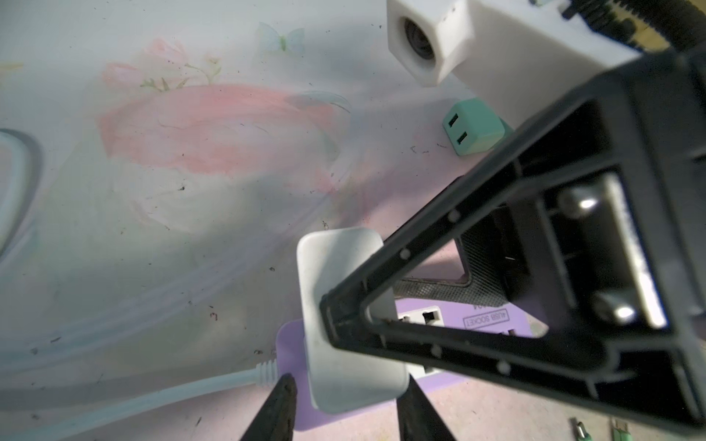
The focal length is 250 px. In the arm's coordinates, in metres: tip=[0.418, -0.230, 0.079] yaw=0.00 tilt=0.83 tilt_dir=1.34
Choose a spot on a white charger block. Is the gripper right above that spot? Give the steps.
White charger block: at (354, 380)
Going straight down, the gripper lands at: (320, 357)
Gap right in the image ~ -0.001 m
Gap up in the image ~ 0.001 m
Image right, in the arm's axes = (cos(yaw), sin(yaw)) = (cos(0.00), sin(0.00)) = (1.000, 0.000)
Image up, in the arm's axes = (-sin(yaw), cos(yaw)) = (0.000, 1.000)
Move = gap right * image right + gap up * image up = -0.001 * (1.000, 0.000) + 0.001 * (0.000, 1.000) = (-0.001, 0.001) m
Target = tip + move = (0.418, -0.230) + (-0.001, 0.001) = (0.417, -0.229) m
Length of the move = sqrt((-0.001)**2 + 0.001**2) = 0.001 m
Lined up (within 0.02 m)? 0.001 < 0.02, so yes
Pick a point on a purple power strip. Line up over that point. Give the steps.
Purple power strip: at (292, 355)
Going straight down, the gripper lands at: (320, 357)
Gap right in the image ~ -0.018 m
Gap up in the image ~ 0.004 m
Image right, in the arm's axes = (cos(yaw), sin(yaw)) = (cos(0.00), sin(0.00)) = (1.000, 0.000)
Image up, in the arm's axes = (-sin(yaw), cos(yaw)) = (0.000, 1.000)
Move = gap right * image right + gap up * image up = -0.018 * (1.000, 0.000) + 0.004 * (0.000, 1.000) = (-0.018, 0.004) m
Target = tip + move = (0.418, -0.230) + (-0.018, 0.004) = (0.400, -0.226) m
Length of the move = sqrt((-0.018)**2 + 0.004**2) = 0.018 m
Lined up before moving (within 0.02 m)? 0.018 < 0.02, so yes
